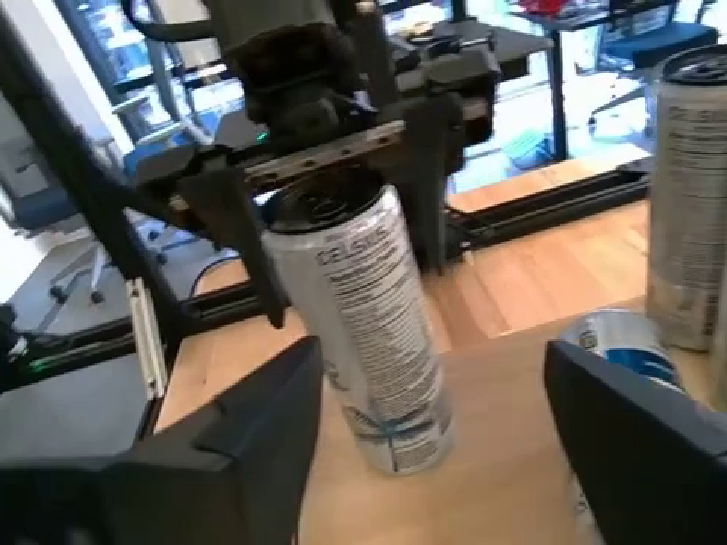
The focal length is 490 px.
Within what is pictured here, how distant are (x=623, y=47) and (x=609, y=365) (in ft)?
9.845

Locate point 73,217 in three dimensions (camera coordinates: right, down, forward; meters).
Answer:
(-1.656, -0.317, 2.927)

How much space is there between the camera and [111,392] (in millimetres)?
658

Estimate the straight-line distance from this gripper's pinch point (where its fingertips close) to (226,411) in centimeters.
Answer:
5.3

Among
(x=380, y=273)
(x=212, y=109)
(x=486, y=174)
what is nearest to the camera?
(x=380, y=273)

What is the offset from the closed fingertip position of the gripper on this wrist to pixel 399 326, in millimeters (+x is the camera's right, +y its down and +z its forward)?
(-4, 4, 99)

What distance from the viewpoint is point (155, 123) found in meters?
3.166

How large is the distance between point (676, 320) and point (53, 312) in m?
3.283

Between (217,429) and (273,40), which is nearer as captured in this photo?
(217,429)

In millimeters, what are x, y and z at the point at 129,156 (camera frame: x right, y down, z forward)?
(-1380, -688, 3007)

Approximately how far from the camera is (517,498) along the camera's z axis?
0.775 feet

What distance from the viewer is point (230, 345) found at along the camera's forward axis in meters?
0.662

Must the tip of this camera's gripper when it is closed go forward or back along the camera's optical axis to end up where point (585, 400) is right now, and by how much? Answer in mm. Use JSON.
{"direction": "back", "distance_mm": 24}

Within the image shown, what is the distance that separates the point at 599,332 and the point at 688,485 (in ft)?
0.618

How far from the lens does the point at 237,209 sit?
24.0cm

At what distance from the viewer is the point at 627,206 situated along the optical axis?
2.183 ft

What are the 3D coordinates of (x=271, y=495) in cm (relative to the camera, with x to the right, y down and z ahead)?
(-1.3, 3.3, 7.3)

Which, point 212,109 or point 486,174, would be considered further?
point 212,109

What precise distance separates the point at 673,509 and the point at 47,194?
11.269ft

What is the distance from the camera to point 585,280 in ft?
1.867

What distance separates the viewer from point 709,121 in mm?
197

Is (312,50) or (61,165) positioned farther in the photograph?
(61,165)

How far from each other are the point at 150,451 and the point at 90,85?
3795 millimetres

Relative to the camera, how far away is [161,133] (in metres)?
2.812

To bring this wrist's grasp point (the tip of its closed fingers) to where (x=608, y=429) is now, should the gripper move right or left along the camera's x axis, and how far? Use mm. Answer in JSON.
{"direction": "right", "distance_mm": 21}

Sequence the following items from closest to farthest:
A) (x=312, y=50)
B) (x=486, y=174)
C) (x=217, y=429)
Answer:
(x=217, y=429)
(x=312, y=50)
(x=486, y=174)

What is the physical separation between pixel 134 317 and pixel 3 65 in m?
0.303
